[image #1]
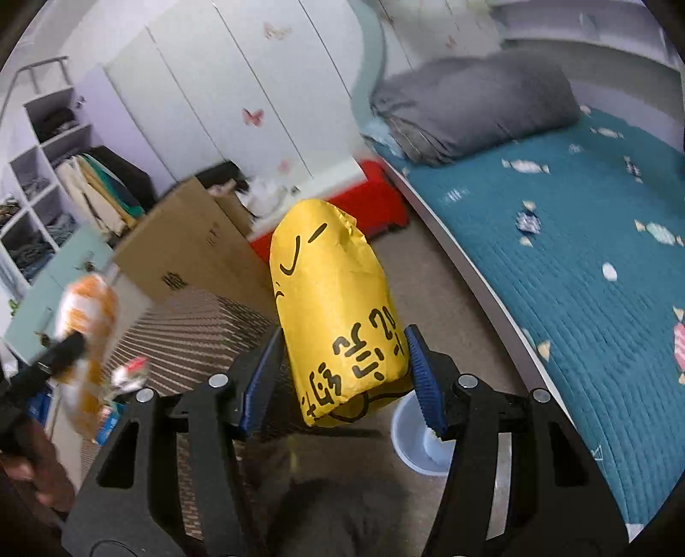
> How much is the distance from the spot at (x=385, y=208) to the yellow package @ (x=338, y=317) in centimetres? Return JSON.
{"result_cm": 126.9}
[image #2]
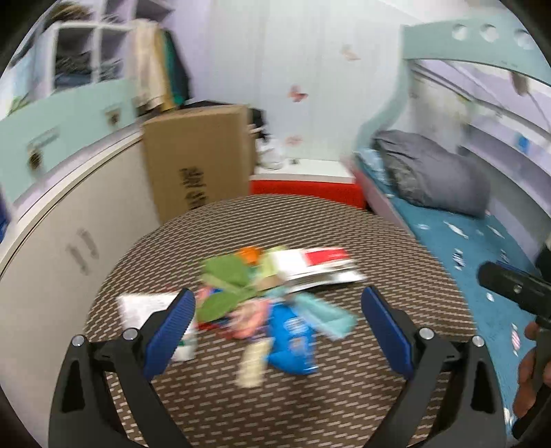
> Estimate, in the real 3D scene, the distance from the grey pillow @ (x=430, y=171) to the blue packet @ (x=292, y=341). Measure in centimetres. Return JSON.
{"result_cm": 122.9}
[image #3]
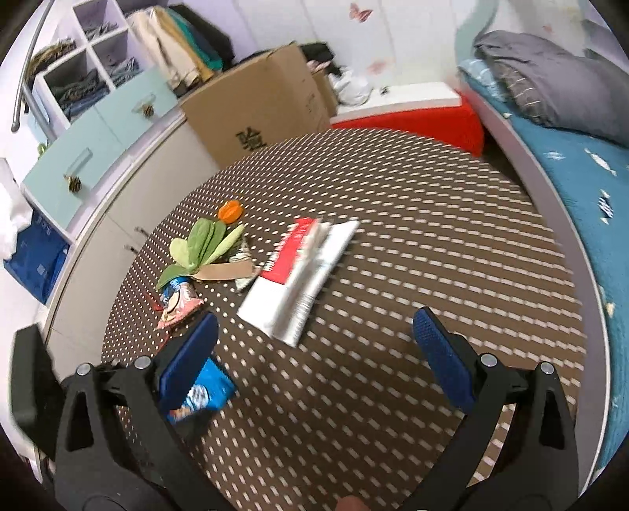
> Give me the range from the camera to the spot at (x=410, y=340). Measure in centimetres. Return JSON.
{"result_cm": 13.9}
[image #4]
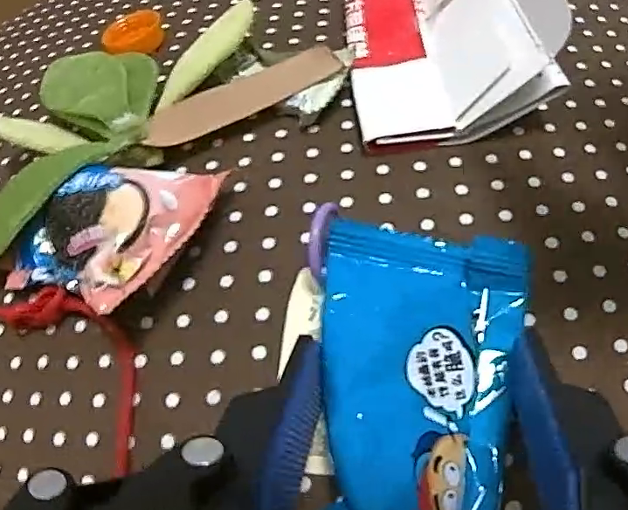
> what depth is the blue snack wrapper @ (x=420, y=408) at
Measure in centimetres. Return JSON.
{"result_cm": 10.9}
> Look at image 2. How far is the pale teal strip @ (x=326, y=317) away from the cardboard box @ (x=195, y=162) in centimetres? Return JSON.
{"result_cm": 81.3}
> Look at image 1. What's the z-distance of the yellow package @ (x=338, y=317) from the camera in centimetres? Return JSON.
{"result_cm": 9.0}
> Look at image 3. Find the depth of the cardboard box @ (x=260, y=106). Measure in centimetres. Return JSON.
{"result_cm": 73.3}
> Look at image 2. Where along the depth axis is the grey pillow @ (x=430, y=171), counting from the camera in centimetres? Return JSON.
{"result_cm": 94.5}
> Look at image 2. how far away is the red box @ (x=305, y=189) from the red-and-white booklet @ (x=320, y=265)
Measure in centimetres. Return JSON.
{"result_cm": 110.2}
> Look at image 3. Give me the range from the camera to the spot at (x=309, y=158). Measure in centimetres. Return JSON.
{"result_cm": 30.9}
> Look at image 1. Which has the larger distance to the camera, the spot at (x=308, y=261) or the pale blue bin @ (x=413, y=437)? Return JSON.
{"result": "pale blue bin @ (x=413, y=437)"}
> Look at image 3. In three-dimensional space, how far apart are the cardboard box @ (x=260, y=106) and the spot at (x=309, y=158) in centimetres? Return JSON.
{"result_cm": 58.9}
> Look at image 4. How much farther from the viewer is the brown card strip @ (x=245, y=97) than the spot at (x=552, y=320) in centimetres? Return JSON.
{"result_cm": 5.5}
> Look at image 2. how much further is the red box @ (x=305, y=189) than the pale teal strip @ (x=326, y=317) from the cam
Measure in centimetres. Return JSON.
{"result_cm": 110.5}
